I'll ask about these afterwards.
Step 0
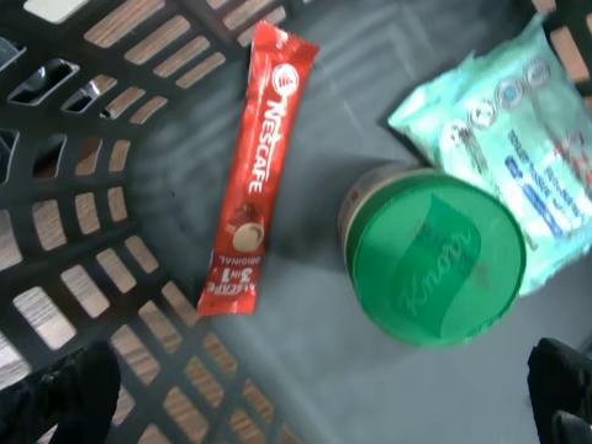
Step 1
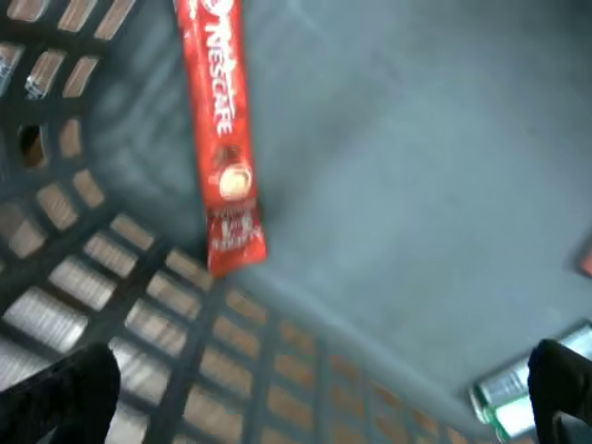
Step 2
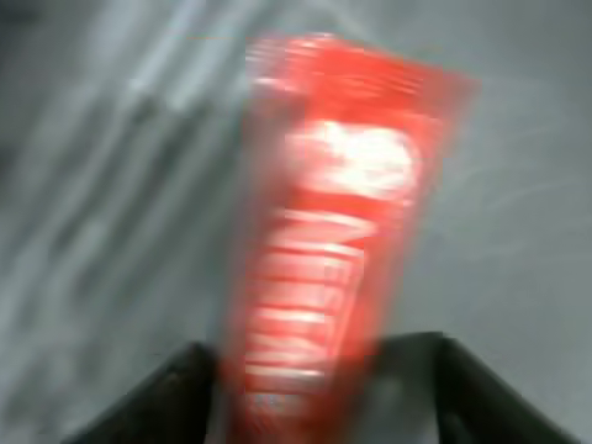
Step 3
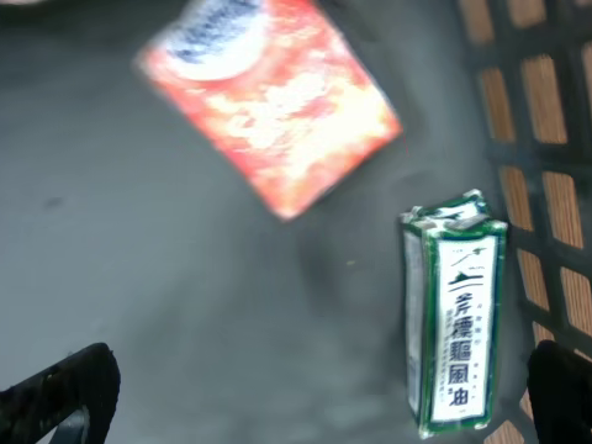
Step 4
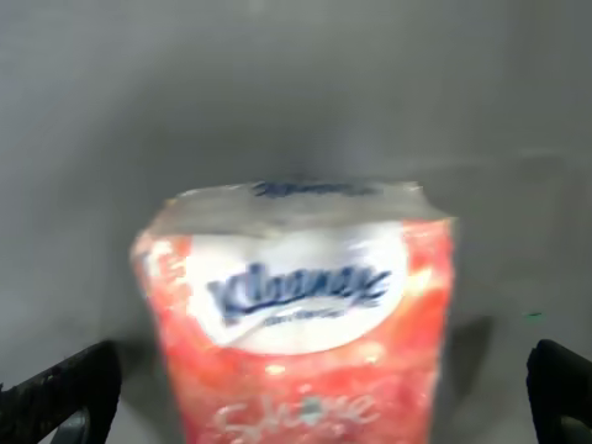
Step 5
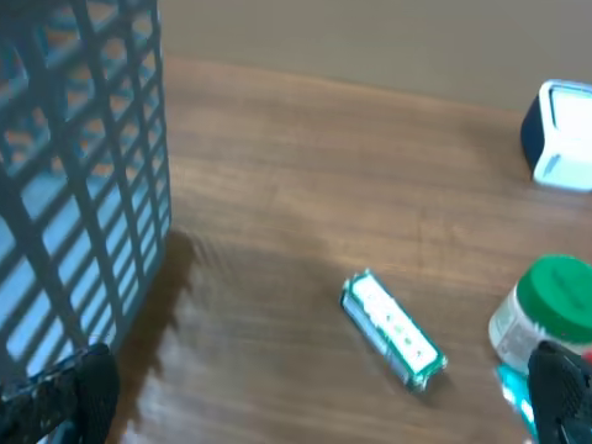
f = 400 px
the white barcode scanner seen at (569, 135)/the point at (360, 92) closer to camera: white barcode scanner seen at (569, 135)
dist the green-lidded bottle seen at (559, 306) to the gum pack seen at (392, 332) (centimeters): 11.9
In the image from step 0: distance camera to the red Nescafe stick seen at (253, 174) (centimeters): 20.8
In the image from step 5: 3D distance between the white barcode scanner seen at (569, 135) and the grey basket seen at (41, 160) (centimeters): 53.1
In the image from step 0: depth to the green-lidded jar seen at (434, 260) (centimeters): 13.1
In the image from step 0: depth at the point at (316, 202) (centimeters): 22.7
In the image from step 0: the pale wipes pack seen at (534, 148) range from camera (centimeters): 19.0
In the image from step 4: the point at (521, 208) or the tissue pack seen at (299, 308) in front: tissue pack seen at (299, 308)
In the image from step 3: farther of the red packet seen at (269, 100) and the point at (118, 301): point at (118, 301)
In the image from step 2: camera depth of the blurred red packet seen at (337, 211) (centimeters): 7.8
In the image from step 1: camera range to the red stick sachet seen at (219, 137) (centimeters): 19.3
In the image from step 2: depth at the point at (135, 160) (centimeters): 9.3
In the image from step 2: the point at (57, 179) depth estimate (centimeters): 9.4
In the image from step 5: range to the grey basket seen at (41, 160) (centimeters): 16.0
